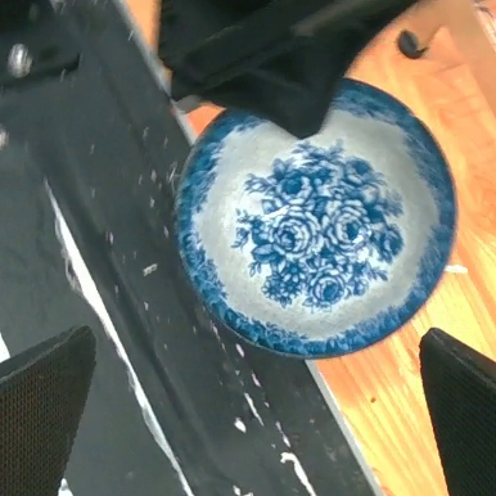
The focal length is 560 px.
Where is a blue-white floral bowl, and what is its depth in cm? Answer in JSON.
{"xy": [318, 217], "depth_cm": 26.1}
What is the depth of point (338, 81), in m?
0.214
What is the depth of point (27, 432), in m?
0.109
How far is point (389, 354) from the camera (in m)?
0.343
